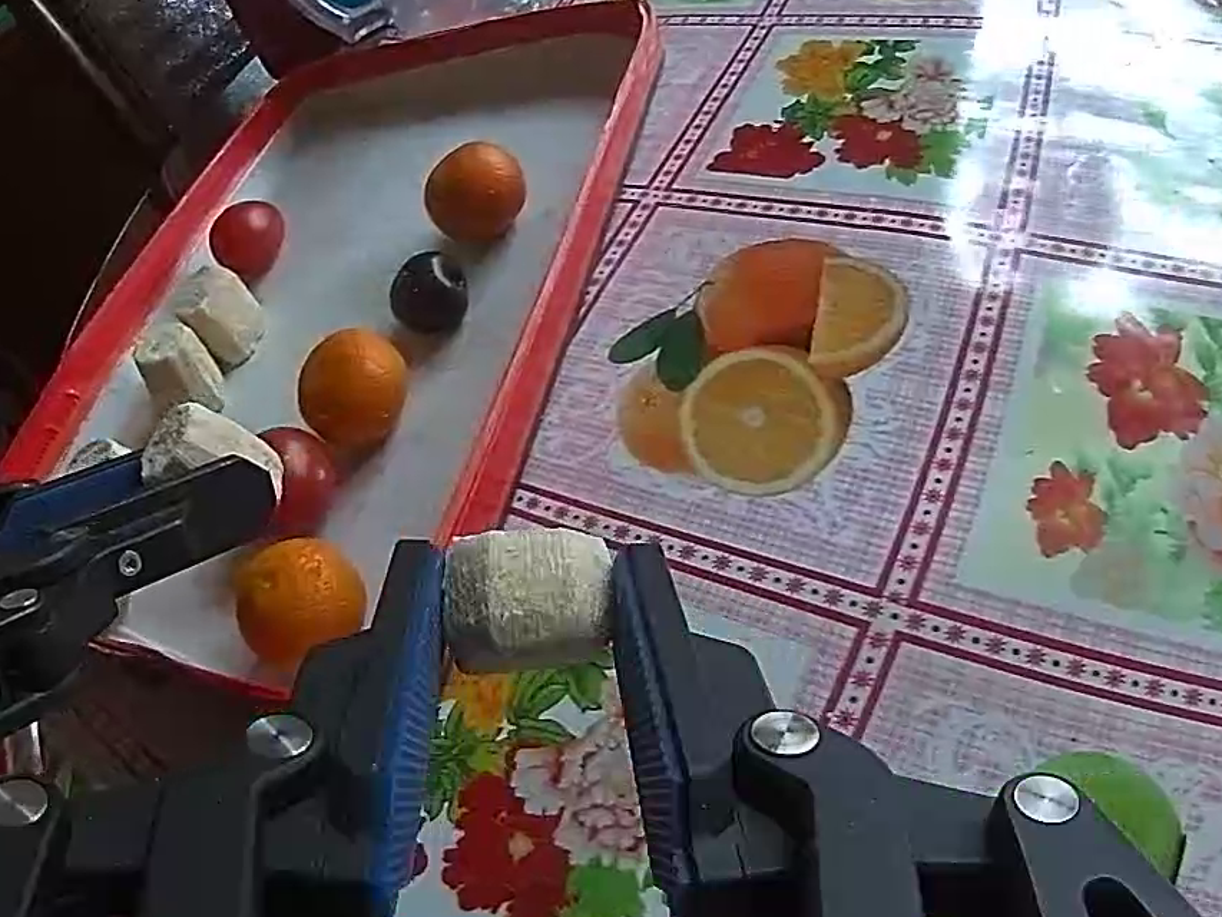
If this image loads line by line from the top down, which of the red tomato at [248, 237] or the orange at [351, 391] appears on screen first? the red tomato
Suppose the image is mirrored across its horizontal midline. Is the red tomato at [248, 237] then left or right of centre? left
